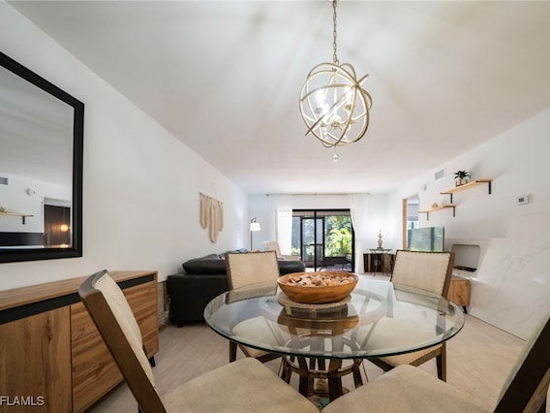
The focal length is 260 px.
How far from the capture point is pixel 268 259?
2396 millimetres

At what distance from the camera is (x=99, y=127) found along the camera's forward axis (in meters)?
2.26

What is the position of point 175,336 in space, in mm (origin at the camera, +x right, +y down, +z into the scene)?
(-1071, 1419, 2863)

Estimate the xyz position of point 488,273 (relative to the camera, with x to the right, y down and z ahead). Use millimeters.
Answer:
(2790, 878, 3219)

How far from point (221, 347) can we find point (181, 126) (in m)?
2.51

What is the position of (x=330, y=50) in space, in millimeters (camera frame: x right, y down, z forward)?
(402, -1108, 1821)

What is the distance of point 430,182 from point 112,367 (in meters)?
5.59

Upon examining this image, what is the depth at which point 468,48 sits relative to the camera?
1.73 meters

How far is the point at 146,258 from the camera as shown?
2.84 m

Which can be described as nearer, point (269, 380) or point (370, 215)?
point (269, 380)

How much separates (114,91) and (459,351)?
13.2ft

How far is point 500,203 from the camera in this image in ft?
10.6

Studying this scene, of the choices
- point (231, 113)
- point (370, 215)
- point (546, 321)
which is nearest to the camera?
point (546, 321)

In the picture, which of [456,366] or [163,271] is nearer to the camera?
[456,366]

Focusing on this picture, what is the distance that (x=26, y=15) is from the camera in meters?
1.66

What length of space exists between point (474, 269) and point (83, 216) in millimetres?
4829

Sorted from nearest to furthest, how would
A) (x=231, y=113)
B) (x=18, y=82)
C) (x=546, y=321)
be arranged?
(x=546, y=321)
(x=18, y=82)
(x=231, y=113)

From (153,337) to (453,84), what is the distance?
132 inches

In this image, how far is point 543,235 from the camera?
258 cm

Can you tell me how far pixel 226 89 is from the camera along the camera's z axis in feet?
7.62

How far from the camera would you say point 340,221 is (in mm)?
8159

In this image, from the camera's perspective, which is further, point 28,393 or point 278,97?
point 278,97

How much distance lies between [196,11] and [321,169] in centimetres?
376
